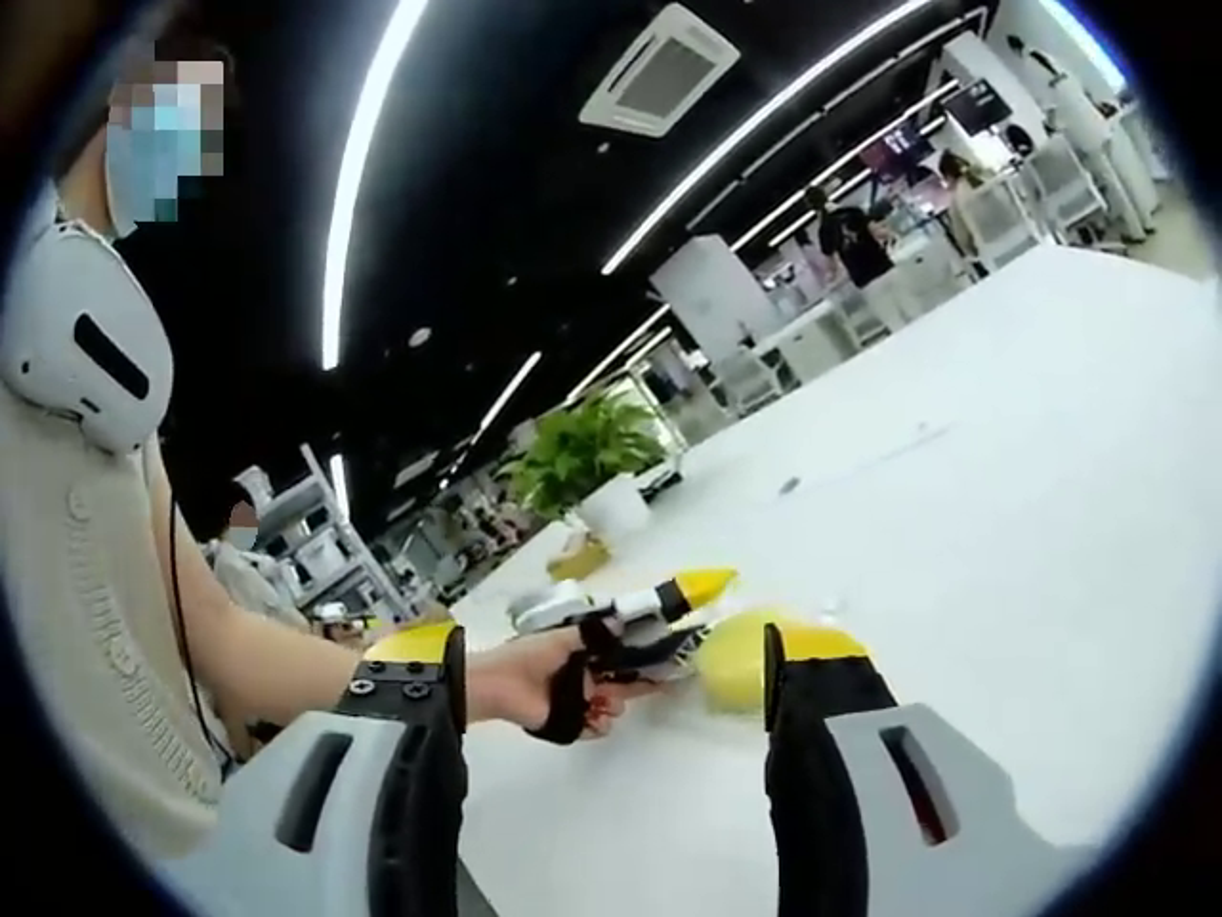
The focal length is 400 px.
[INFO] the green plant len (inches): 14
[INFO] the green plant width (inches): 7
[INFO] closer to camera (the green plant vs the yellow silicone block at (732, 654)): yellow silicone block
